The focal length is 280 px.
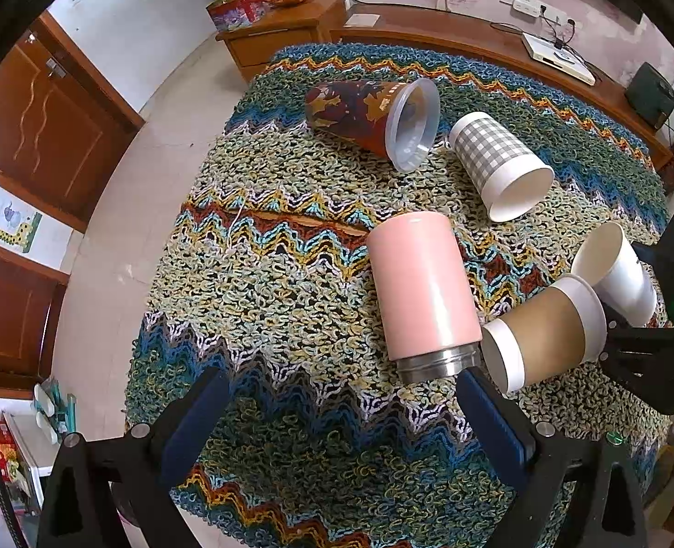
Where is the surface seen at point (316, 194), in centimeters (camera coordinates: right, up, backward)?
(-1.9, 7.4, -25.5)

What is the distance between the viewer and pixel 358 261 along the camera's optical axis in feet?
0.758

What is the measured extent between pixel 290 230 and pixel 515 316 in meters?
0.194

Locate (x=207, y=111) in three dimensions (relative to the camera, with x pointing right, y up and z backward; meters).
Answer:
(-0.732, 0.932, -1.301)

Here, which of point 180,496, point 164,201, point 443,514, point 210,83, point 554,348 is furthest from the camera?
point 210,83

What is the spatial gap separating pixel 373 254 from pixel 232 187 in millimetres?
179

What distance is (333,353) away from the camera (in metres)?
0.212

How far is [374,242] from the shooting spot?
0.185 metres

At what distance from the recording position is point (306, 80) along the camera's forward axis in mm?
309

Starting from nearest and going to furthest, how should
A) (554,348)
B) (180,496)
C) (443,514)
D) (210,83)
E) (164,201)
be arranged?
1. (554,348)
2. (443,514)
3. (180,496)
4. (164,201)
5. (210,83)

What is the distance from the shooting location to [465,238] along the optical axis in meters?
0.215

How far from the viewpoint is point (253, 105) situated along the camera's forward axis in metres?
0.312

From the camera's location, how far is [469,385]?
0.094m

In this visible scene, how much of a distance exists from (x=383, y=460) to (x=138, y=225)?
146.2 cm

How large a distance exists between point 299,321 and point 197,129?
151.9 cm

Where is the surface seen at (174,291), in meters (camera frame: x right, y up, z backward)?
(-0.165, -0.015, -0.253)

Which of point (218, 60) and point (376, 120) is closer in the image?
point (376, 120)

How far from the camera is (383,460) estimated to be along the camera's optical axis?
0.182 m

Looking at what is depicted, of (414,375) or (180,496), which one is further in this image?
(180,496)

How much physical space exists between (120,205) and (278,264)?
62.15 inches

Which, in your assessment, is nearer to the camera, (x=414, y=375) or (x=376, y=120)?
(x=414, y=375)

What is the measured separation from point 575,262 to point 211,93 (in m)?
1.877

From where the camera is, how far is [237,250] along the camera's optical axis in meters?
0.254
